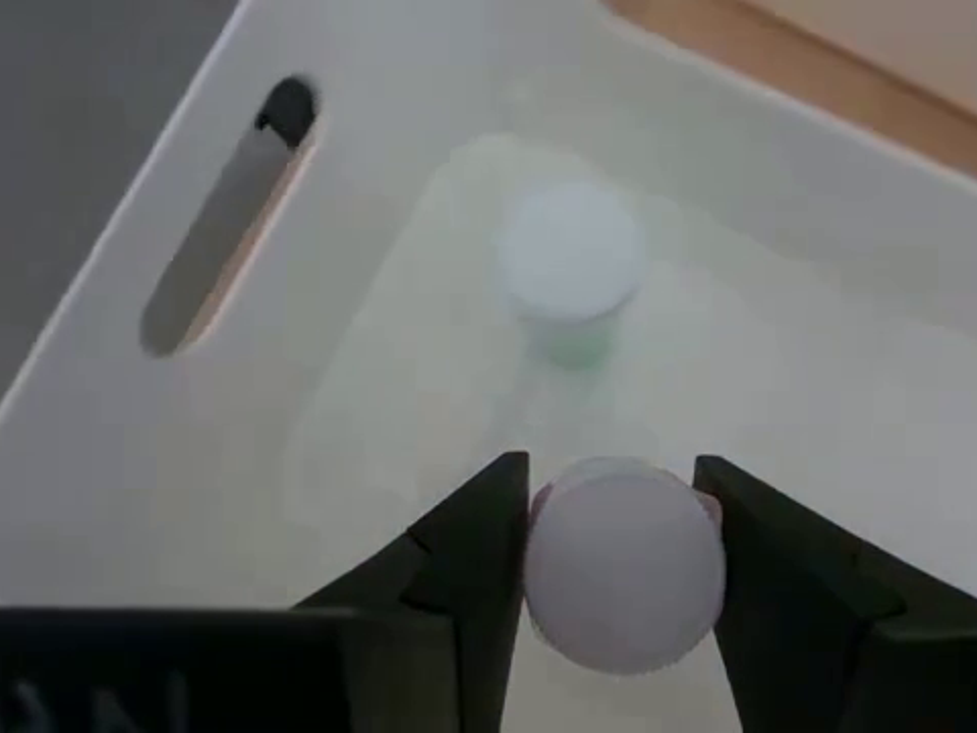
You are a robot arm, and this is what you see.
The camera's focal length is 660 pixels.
How far does the hand need to go straight ahead to be even with the small pale green bottle? No need to be exact.
Answer: 16 mm
tell me up or down in the wrist image to point at the small pale green bottle
Answer: up
For this image, determine the depth of the white cap. No need to be exact.
Answer: 85 mm
